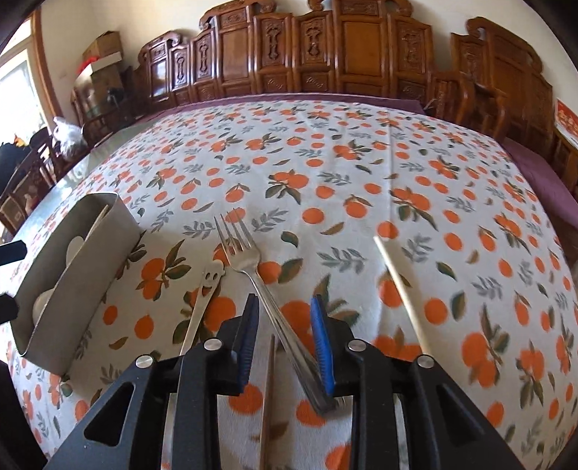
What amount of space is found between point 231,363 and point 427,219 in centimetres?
21.0

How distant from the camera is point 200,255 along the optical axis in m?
0.193

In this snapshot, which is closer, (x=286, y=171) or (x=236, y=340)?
(x=236, y=340)

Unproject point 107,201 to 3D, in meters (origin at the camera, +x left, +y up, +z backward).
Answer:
(0.217, 0.043, -0.209)

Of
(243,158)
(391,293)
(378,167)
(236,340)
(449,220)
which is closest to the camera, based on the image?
(236,340)

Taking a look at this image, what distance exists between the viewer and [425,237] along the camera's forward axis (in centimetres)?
18.1

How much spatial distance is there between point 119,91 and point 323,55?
1.566m

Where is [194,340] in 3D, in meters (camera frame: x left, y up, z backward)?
(0.067, -0.075, -0.140)

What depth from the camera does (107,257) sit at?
173 mm

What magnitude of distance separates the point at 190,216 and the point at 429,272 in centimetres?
23.9

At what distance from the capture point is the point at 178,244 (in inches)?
8.12

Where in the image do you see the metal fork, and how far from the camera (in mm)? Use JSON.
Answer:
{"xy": [249, 270], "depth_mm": 177}

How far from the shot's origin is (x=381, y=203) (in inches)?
8.50

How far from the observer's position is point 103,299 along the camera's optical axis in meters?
0.167

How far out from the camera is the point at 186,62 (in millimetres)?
1105

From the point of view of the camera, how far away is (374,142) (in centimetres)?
31.2

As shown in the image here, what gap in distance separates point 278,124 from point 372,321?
371 mm

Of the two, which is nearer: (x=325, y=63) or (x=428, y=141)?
(x=428, y=141)
